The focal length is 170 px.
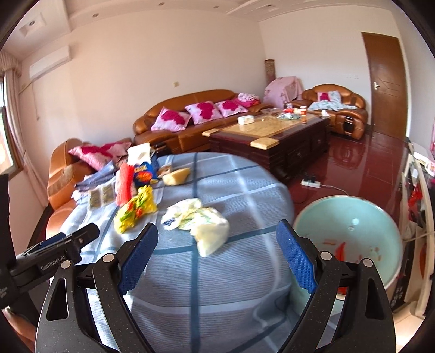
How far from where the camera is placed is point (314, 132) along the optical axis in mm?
1382

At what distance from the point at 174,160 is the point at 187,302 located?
0.461 meters

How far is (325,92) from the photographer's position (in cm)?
231.0

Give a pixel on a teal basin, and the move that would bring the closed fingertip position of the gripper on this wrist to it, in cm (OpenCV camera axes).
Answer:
(348, 244), offset (30.8, 11.8, 14.9)

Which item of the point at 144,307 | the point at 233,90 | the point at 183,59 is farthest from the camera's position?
the point at 233,90

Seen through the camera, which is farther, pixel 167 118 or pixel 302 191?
pixel 167 118

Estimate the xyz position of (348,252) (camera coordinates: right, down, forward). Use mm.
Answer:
(314, 174, 272)

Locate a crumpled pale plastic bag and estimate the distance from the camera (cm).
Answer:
(201,220), 25.1 cm

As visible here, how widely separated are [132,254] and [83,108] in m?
2.949

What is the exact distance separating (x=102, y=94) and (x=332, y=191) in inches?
127.03

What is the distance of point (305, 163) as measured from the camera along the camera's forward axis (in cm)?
139.4

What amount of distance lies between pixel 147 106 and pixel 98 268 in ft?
9.635

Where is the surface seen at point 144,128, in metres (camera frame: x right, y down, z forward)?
(-1.036, -0.732, 2.241)

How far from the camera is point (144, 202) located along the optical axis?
0.323 m

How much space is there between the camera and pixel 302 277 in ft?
0.228

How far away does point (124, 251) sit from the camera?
3.07 inches

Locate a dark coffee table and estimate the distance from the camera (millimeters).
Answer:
(272, 138), 1104 millimeters

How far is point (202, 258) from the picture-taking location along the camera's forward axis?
217 mm

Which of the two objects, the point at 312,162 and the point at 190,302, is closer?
the point at 190,302

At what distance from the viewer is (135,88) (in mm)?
2277

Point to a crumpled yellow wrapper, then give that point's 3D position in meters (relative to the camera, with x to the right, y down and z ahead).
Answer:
[135,211], at (-0.164, 0.070, 0.315)
